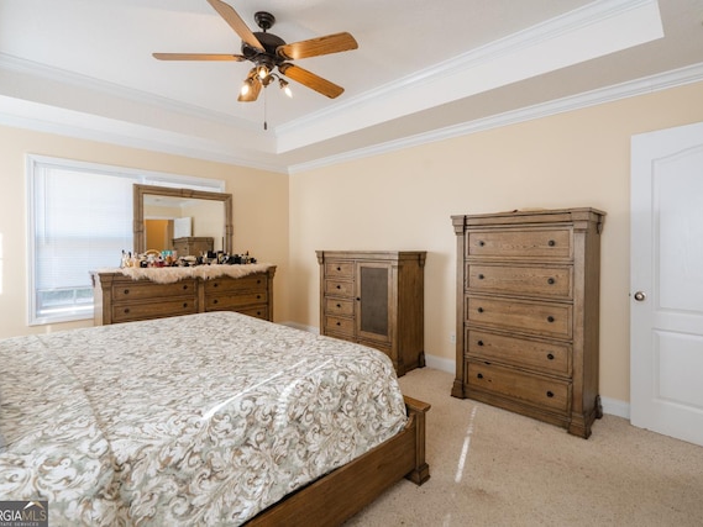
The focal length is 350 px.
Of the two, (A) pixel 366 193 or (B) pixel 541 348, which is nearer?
(B) pixel 541 348

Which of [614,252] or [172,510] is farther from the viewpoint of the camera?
[614,252]

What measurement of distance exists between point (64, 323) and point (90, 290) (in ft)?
1.29

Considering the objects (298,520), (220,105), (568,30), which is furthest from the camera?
(220,105)

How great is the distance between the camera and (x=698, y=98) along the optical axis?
7.56 ft

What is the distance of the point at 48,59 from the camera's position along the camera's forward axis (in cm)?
293

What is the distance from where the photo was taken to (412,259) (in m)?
3.63

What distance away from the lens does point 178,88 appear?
3.45 m

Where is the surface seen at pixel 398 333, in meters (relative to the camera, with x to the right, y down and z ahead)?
(0.47, 0.70, 3.50)

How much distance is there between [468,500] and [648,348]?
176cm

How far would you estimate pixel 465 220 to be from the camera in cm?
294

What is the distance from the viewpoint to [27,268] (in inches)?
137

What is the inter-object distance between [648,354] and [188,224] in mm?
4761

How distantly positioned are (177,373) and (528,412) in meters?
2.44

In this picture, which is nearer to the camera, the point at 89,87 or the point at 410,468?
the point at 410,468

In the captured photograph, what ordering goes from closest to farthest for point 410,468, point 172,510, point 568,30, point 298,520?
point 172,510, point 298,520, point 410,468, point 568,30

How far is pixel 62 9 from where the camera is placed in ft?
7.68

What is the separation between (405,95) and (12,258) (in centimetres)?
398

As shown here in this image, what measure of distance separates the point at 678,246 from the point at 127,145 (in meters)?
5.17

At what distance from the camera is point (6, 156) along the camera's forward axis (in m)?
3.37

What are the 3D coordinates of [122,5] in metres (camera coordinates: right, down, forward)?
(-1.45, -1.65, 2.30)

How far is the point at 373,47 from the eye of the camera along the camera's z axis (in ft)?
8.79

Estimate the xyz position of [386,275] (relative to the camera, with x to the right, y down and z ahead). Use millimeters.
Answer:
(358, 125, 3575)
